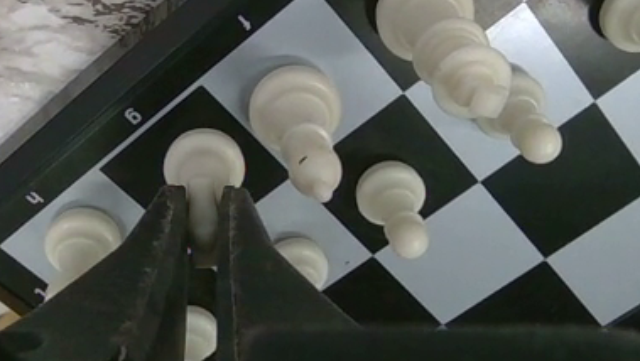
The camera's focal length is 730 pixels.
[request] Estimate depth: pixel x=549, y=31. A rough figure will do. Tell me briefly.
[reply] From the lens, pixel x=549, y=31 is about 6 inches away.
[request] What's the camera's distance to pixel x=245, y=53? A rough figure will do. Tell me briefly.
[reply] From the lens, pixel x=245, y=53 is about 6 inches away.
[request] Distance between pixel x=245, y=53 and pixel x=0, y=53 please
A rough figure will do. Tell me briefly.
[reply] The distance separating pixel x=245, y=53 and pixel x=0, y=53 is roughly 2 inches.
[request] Who's closer to the camera, pixel x=0, y=53 or pixel x=637, y=243? Tell me briefly.
[reply] Of pixel x=0, y=53 and pixel x=637, y=243, the camera is closer to pixel x=0, y=53.
[request] From the camera, how far is pixel x=362, y=265? A rough figure will do. Tell me briefly.
[reply] Pixel x=362, y=265 appears at a camera distance of 7 inches.
